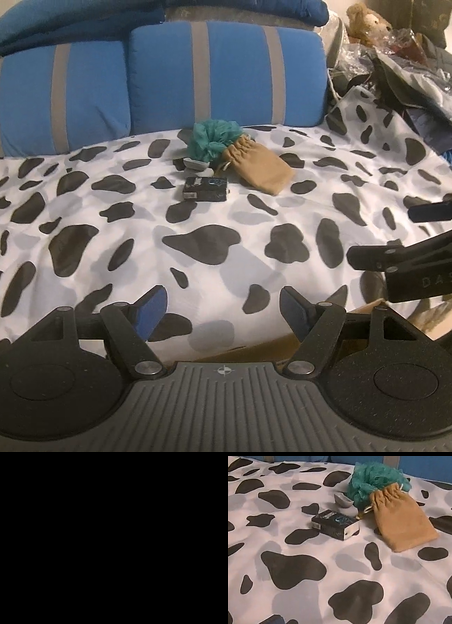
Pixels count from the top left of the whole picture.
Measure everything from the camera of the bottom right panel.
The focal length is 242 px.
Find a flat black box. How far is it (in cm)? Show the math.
Pixel: (336, 527)
Edges: (312, 517), (358, 532)
Apparent size = √((358 − 312)² + (532 − 517)²) = 48 px
Actual size ≈ 8.5 cm
Distance = focal length × actual size ÷ apparent size = 242 × 8.5 ÷ 48 = 42.9 cm
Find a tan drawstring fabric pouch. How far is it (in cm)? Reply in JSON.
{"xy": [402, 521], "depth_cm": 41.7}
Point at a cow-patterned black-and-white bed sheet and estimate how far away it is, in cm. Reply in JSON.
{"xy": [400, 580], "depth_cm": 33.8}
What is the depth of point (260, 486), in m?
0.526
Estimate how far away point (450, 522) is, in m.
0.466
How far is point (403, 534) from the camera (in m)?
0.408
